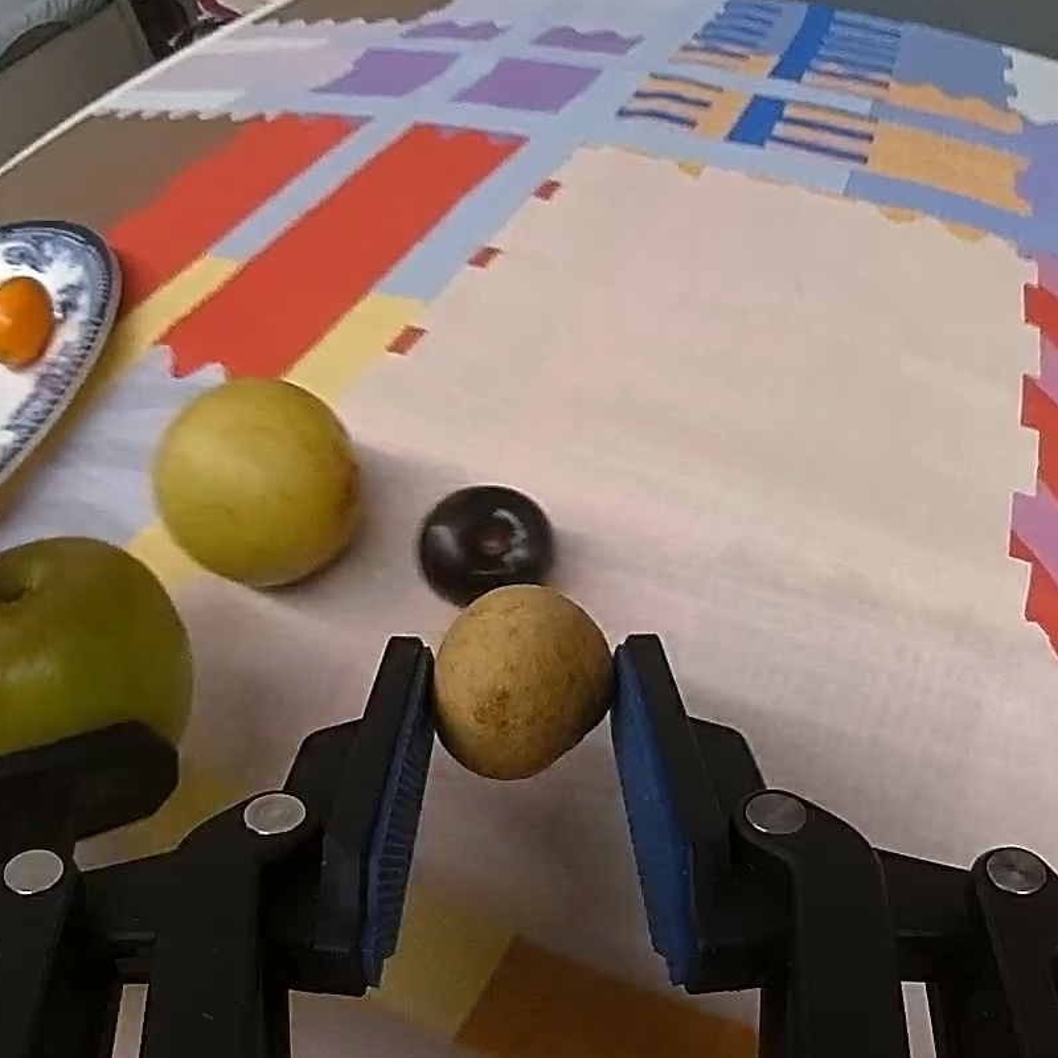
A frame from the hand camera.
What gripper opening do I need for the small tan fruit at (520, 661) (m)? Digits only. 0.026
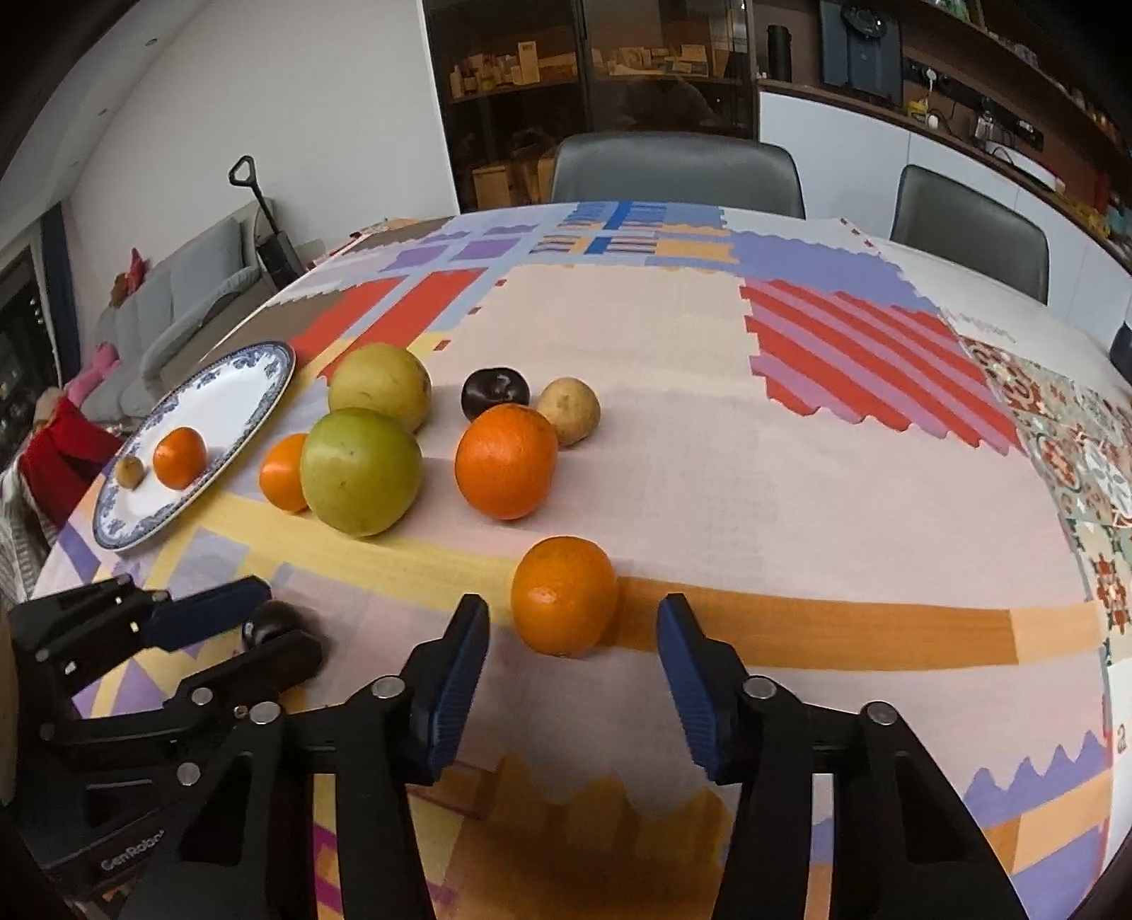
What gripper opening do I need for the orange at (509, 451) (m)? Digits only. 0.033
